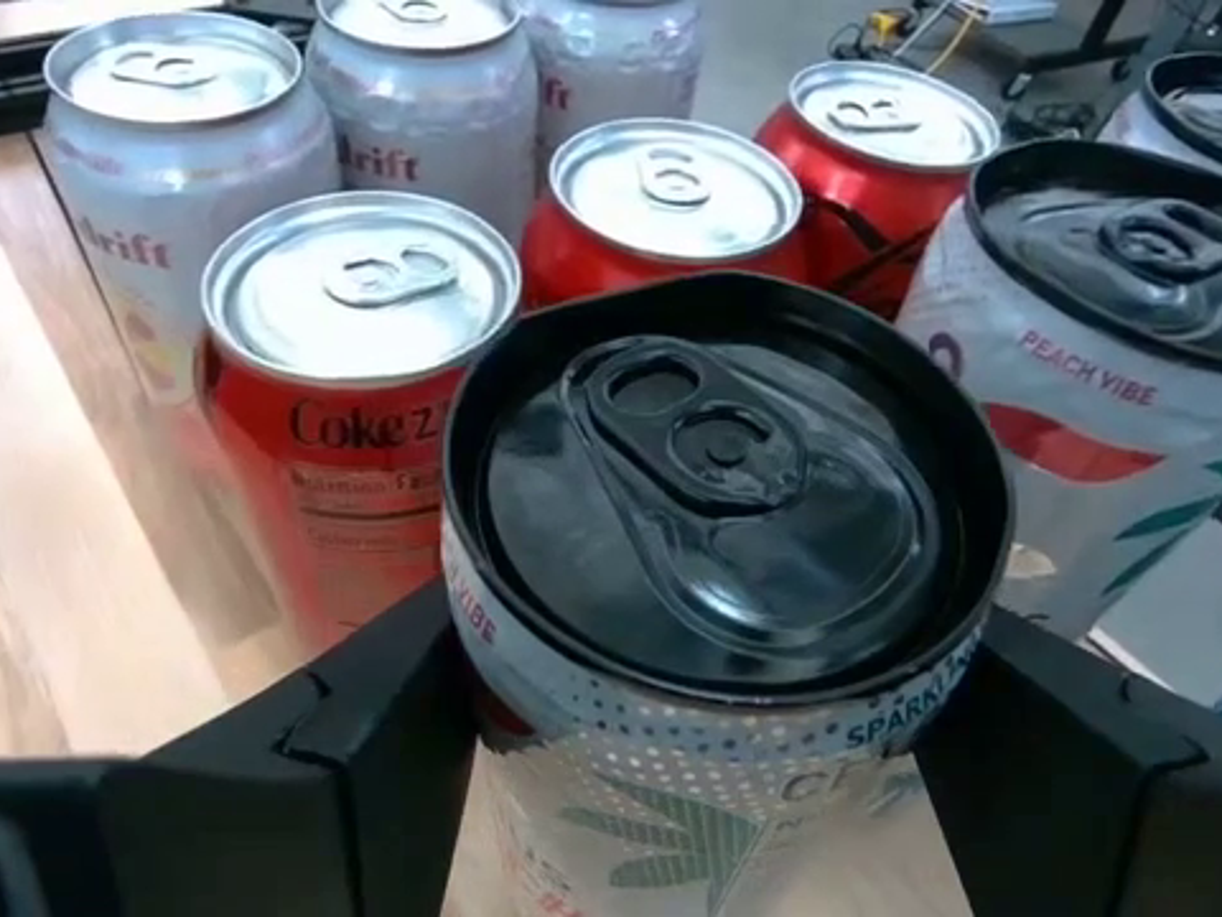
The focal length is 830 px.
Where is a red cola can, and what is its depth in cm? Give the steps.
Position in the image: (673, 202)
Endpoints: (532, 219), (798, 190)
Apparent size = sqrt((798 - 532)**2 + (219 - 190)**2) = 268 px
True size ~ 5.7 cm
Distance from the camera = focal length * true size / apparent size = 830 * 5.7 / 268 = 17.7 cm
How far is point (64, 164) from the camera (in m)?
0.183
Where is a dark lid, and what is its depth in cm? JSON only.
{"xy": [1154, 250], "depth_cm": 11.6}
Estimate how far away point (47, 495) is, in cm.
30.9
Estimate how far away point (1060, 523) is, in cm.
11.8
